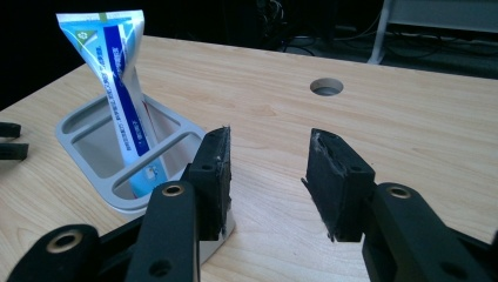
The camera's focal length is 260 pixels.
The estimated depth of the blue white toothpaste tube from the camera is 186 millimetres.
